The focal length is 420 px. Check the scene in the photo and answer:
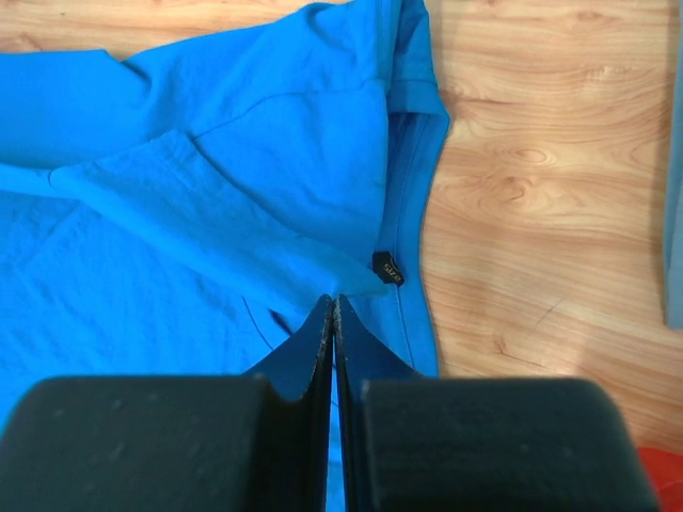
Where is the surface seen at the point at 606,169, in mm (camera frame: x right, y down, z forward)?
(123, -39, 186)

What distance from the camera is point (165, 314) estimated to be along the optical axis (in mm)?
258

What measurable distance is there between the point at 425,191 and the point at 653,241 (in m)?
0.103

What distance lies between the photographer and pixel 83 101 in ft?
0.903

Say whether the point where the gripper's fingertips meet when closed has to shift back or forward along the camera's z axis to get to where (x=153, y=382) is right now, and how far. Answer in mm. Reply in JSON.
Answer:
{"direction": "back", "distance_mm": 114}

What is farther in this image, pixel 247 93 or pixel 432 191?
pixel 247 93

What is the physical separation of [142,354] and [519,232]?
23.5 centimetres

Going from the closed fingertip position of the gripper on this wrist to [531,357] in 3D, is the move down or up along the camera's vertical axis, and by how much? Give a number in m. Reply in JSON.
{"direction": "down", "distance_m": 0.029}

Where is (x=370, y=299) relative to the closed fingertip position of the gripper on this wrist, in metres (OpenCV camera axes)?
(0.019, 0.003, 0.067)

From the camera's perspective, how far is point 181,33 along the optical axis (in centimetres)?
26.1

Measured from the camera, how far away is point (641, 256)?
0.181 m

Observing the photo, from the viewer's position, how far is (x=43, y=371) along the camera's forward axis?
0.294 metres

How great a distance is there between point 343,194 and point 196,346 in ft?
0.423

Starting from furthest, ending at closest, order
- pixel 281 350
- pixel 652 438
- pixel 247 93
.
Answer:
pixel 247 93, pixel 652 438, pixel 281 350

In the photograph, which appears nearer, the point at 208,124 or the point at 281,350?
the point at 281,350

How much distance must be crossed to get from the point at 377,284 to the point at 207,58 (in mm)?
172

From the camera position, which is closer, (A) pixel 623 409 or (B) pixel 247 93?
(A) pixel 623 409

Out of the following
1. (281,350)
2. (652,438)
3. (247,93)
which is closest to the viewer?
(281,350)

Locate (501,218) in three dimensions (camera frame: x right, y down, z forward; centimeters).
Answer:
(8.0, -1.8, 20.0)

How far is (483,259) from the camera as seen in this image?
20.2 centimetres

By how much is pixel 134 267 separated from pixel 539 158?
0.243 meters

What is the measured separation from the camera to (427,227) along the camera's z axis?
0.211m

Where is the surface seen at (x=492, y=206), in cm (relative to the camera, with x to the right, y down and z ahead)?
(7.6, -2.3, 20.1)

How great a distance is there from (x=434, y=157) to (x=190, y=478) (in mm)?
200

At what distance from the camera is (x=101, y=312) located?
27.6 cm

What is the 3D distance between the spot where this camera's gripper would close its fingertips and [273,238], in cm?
8.4

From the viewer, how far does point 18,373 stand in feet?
0.989
